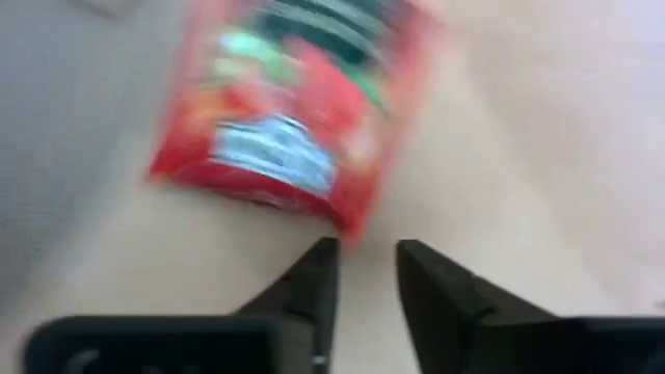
Prompt: Range to the point at (485, 244)?
A) 2.4 inches
B) 4.4 inches
Response: B) 4.4 inches

Prompt: Does the point at (266, 59) fall at a range of less than 7.9 inches from the camera?
A) No
B) Yes
Response: B) Yes

Prompt: Can you estimate how far the red tea sachet near (286, 114) is from the point at (361, 334)?
A) 6.2 inches
B) 2.9 inches
C) 1.3 inches
Response: B) 2.9 inches

Prompt: What's the range from the camera to the red tea sachet near (286, 114)?
A) 11.1 inches
B) 6.5 inches
C) 3.7 inches
Response: C) 3.7 inches

